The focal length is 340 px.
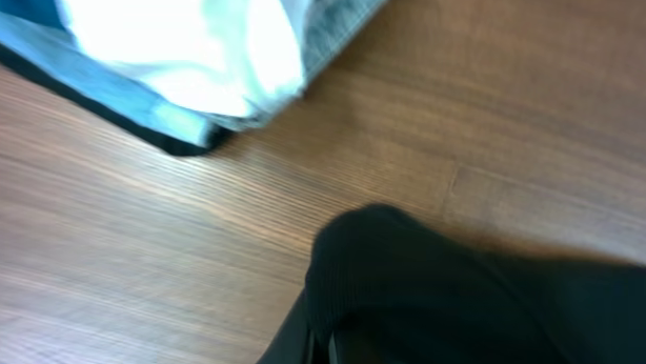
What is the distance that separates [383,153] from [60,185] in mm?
232

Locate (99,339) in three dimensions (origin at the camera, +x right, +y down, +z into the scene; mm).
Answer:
(-155, 109, 235)

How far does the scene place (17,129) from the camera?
0.242m

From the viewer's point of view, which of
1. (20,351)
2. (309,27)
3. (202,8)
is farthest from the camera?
(20,351)

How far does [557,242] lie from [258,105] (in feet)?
0.801

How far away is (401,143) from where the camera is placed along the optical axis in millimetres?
254

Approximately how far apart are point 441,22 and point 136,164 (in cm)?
25.1

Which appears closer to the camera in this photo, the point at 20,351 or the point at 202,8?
the point at 202,8

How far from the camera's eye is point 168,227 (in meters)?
0.242

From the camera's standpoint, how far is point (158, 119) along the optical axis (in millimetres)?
207

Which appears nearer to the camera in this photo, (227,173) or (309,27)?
(309,27)

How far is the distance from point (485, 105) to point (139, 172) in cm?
26.1

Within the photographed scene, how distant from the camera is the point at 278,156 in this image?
249 millimetres

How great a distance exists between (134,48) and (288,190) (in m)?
0.143

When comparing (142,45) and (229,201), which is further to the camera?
(229,201)

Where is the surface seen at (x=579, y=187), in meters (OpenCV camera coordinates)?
(0.197, 0.004, 0.258)

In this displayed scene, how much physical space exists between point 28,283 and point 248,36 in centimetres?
23.9

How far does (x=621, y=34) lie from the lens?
268 mm

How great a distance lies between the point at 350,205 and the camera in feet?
0.818

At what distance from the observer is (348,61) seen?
257mm

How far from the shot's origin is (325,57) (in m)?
0.214

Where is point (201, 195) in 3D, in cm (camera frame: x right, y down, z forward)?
(-8.7, 0.9, 24.5)

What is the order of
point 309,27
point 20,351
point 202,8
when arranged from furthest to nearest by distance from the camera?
point 20,351 > point 309,27 > point 202,8
